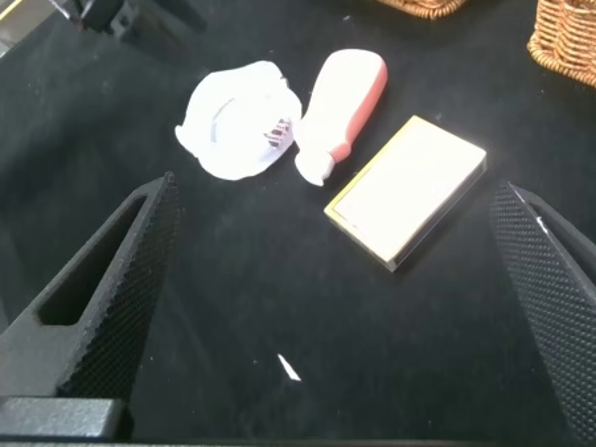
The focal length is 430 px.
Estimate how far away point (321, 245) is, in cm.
30.7
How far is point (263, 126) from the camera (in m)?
0.341
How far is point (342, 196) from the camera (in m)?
0.299
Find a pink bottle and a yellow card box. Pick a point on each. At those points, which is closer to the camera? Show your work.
Pink bottle: pixel (353, 74), depth ≈ 33.3 cm
Yellow card box: pixel (391, 204), depth ≈ 28.1 cm
Comparison: 28.1 < 33.3
Closer to the camera: yellow card box
